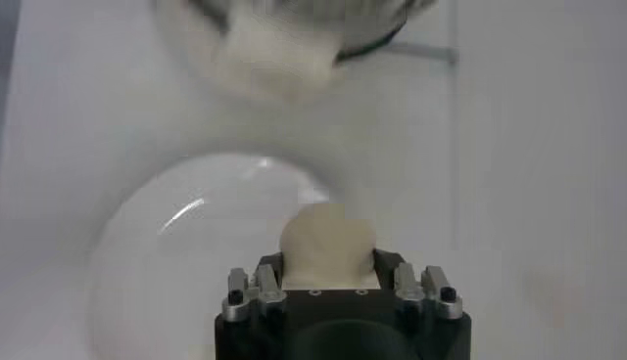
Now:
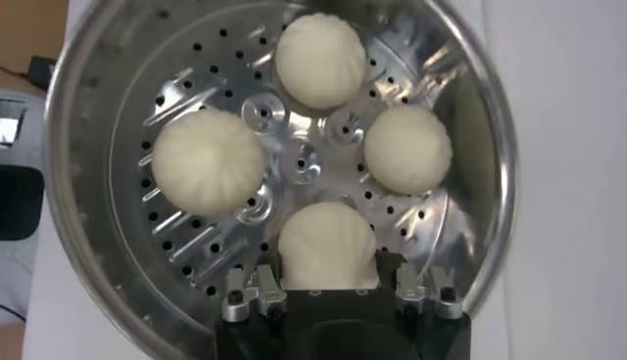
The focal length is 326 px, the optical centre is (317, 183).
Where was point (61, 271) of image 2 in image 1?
[45, 30]
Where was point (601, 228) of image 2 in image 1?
[528, 104]
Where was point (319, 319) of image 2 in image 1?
on the gripper
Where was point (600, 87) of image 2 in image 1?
out of view
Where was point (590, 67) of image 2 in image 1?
out of view
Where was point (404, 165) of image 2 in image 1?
out of view
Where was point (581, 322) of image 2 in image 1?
[506, 173]
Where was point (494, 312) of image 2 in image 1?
[439, 151]
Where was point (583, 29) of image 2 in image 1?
out of view
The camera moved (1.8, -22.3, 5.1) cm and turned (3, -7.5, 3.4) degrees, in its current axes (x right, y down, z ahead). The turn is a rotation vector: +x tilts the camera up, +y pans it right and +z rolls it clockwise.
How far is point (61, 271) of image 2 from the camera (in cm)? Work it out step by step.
Same point in image 1: (45, 30)
Lens distortion: small
With the camera's turn undone = (45, 30) rotated by (-3, 7.5, -3.4) degrees = (108, 76)
Shift in y = 76 - 271 = -195 px
Pixels from centre = 76 - 183 = -107 px
Depth = (focal length × move down - pixels from centre × move ahead) / shift = (326 × (-22.3) - (-107) × 5.1) / (-195) = (-7269.8 - (-545.7)) / (-195) = -6724.1 / (-195) = 34.5 cm
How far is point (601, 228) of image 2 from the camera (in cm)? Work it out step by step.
Same point in image 1: (528, 104)
Lens distortion: small
With the camera's turn undone = (528, 104) rotated by (-3, 7.5, -3.4) degrees = (586, 100)
Shift in y = 100 - 228 = -128 px
Pixels from centre = 100 - 183 = -83 px
Depth = (focal length × move down - pixels from centre × move ahead) / shift = (326 × (-22.3) - (-83) × 5.1) / (-128) = (-7269.8 - (-423.3)) / (-128) = -6846.5 / (-128) = 53.5 cm
